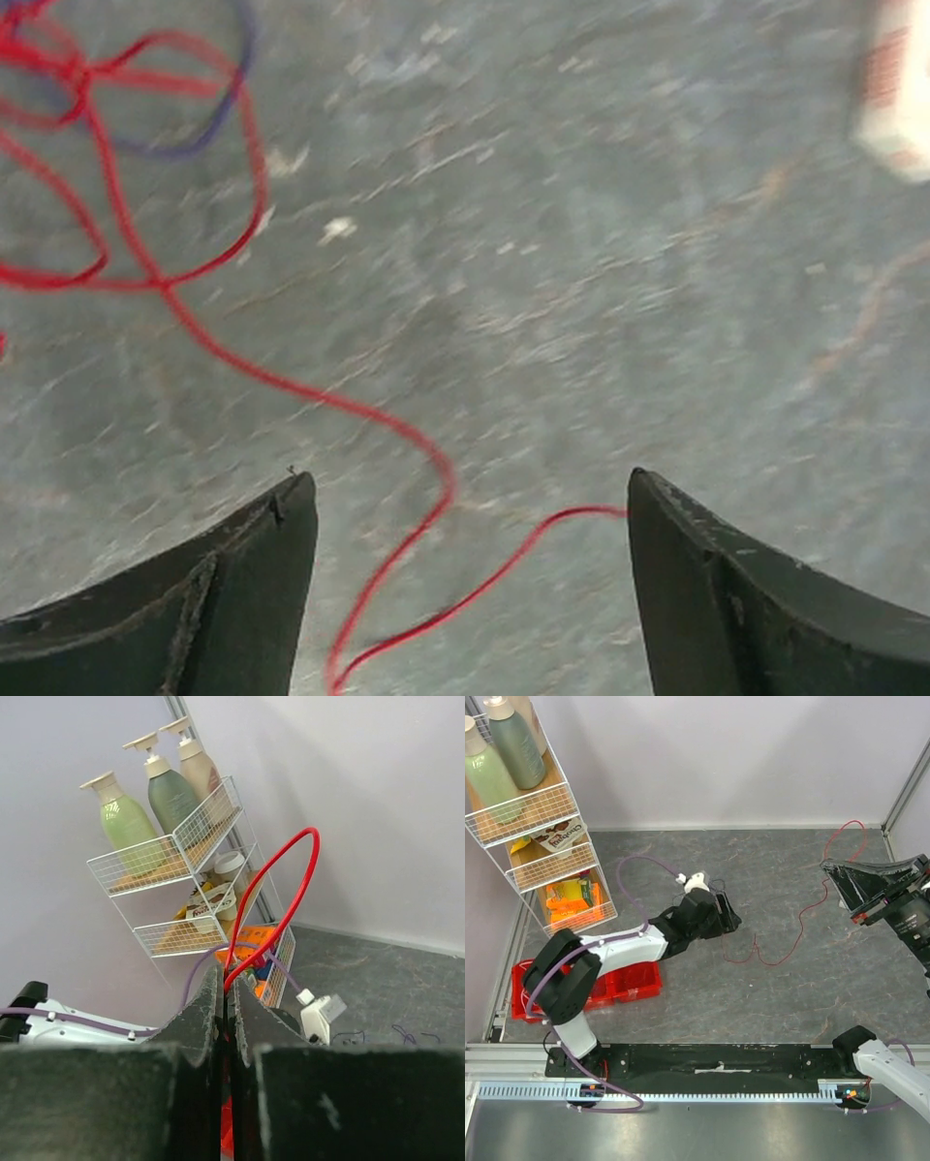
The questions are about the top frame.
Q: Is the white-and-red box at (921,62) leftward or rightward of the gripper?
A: right
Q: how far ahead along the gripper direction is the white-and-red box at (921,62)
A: 29.5 cm
